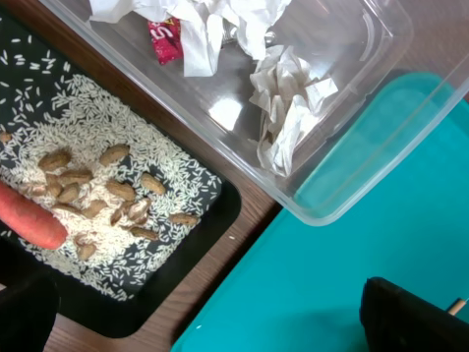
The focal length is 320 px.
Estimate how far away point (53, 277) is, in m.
0.307
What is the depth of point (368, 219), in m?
0.340
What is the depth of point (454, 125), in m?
0.320
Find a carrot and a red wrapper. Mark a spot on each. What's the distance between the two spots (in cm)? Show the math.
Carrot: at (29, 219), depth ~ 26.9 cm
Red wrapper: at (164, 30), depth ~ 22.5 cm
Offset in the image plane ~ 18.5 cm
Depth offset = 26.9 - 22.5 = 4.4 cm
Total distance = sqrt(offset in the image plane**2 + depth offset**2) = sqrt(18.5**2 + 4.4**2) = 19.0 cm
